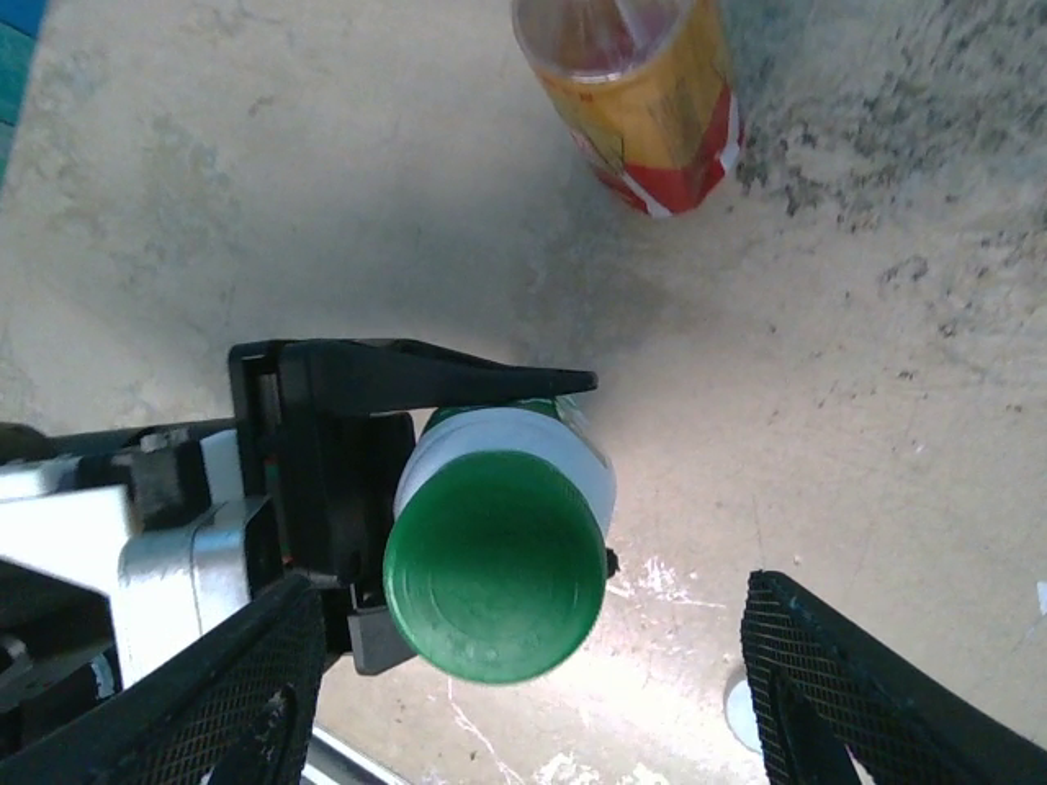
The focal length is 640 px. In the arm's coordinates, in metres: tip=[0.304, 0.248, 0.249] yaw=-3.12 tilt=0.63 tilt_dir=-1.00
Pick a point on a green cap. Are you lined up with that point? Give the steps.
Green cap: at (489, 566)
Going straight down, the gripper lands at: (568, 581)
Gap right in the picture: about -0.014 m
Gap up in the picture: about 0.002 m
Picture right, in the arm's axes = (cos(yaw), sin(yaw)) = (cos(-3.12), sin(-3.12)) = (-1.000, -0.022)
Picture up, in the arm's axes = (-sin(yaw), cos(yaw)) = (0.022, -1.000)
Move = gap right * picture right + gap up * picture up = -0.014 * (-1.000, -0.022) + 0.002 * (0.022, -1.000) = (0.014, -0.002) m
New position = tip + move = (0.304, 0.248) + (0.014, -0.002) = (0.318, 0.246) m
Length of the move = sqrt(0.014^2 + (-0.002)^2) = 0.014 m
Lined up (within 0.02 m)? 0.014 < 0.02, so yes
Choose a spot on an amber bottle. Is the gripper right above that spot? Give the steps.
Amber bottle: at (656, 115)
Going straight down, the gripper lands at: (568, 581)
Gap right in the picture: about -0.004 m
Gap up in the picture: about 0.137 m
Picture right, in the arm's axes = (cos(yaw), sin(yaw)) = (cos(-3.12), sin(-3.12)) = (-1.000, -0.022)
Picture up, in the arm's axes = (-sin(yaw), cos(yaw)) = (0.022, -1.000)
Move = gap right * picture right + gap up * picture up = -0.004 * (-1.000, -0.022) + 0.137 * (0.022, -1.000) = (0.007, -0.137) m
New position = tip + move = (0.304, 0.248) + (0.007, -0.137) = (0.311, 0.111) m
Length of the move = sqrt(0.007^2 + (-0.137)^2) = 0.137 m
Lined up (within 0.02 m)? 0.137 >= 0.02, so no
